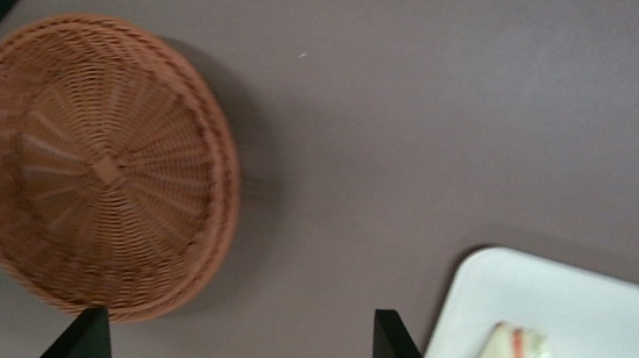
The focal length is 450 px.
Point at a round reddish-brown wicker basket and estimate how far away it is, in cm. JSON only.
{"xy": [98, 171], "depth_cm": 45.8}
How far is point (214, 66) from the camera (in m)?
0.43
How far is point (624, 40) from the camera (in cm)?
35.6
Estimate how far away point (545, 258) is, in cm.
40.2
